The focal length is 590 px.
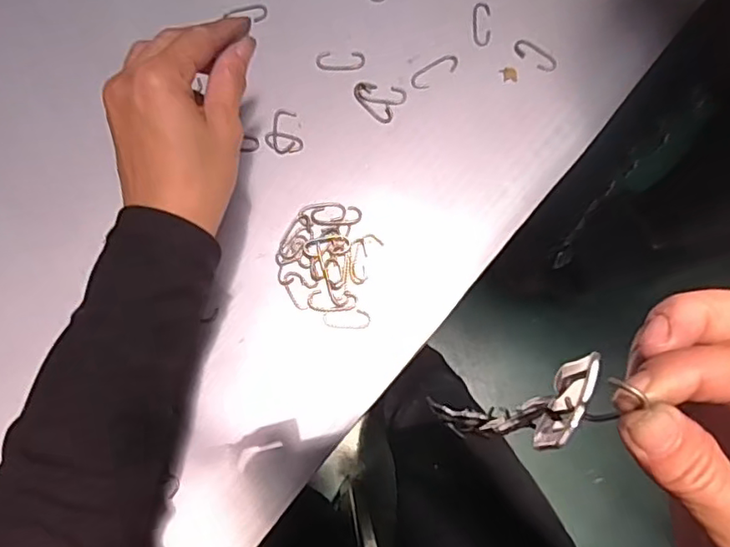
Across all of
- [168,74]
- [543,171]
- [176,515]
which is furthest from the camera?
[543,171]

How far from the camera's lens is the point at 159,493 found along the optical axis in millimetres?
341

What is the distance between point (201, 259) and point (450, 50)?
9.55 inches

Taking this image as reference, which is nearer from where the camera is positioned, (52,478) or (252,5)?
(52,478)

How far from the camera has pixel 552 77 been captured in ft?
1.365

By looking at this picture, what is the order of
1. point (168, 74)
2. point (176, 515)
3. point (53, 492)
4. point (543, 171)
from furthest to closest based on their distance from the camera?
point (543, 171), point (176, 515), point (168, 74), point (53, 492)

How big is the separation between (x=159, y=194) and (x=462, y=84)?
0.233 meters

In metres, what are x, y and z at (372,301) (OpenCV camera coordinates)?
(0.004, 0.019, 0.376)

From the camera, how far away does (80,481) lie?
0.238 m

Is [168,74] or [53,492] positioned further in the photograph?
[168,74]

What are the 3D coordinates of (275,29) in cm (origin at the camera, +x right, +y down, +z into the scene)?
(-6.4, -16.9, 41.7)

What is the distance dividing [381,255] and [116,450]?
7.78 inches

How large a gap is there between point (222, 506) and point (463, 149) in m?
0.274

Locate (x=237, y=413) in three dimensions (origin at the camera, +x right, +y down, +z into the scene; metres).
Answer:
(-0.079, 0.087, 0.358)

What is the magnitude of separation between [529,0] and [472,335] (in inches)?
31.27

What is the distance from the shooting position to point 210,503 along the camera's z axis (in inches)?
13.60

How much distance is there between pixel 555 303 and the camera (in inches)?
43.14

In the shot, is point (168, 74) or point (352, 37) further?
point (352, 37)

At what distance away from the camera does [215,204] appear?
28.8cm

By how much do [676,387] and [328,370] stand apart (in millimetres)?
229

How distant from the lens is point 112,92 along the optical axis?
276 millimetres

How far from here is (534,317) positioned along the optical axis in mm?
1115

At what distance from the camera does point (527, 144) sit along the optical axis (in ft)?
1.321
